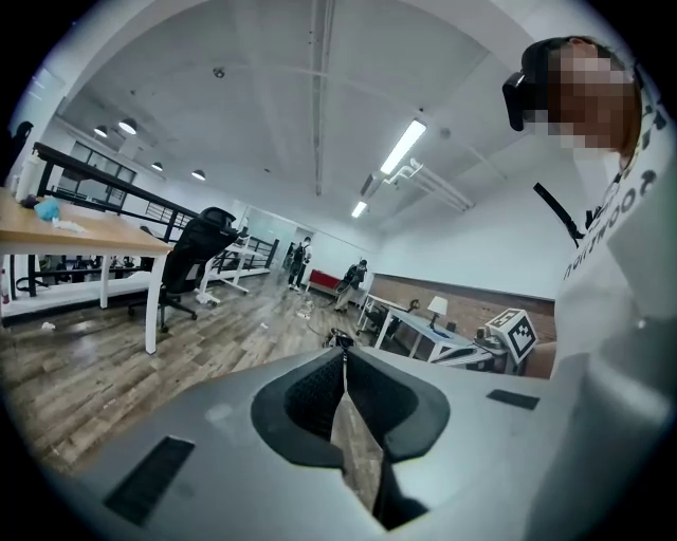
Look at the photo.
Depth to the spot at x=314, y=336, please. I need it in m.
2.145
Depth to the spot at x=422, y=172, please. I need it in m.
2.027
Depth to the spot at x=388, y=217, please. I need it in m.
5.105
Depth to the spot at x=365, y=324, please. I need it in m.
3.142
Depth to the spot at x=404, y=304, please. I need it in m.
3.354
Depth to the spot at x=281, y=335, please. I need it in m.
1.802
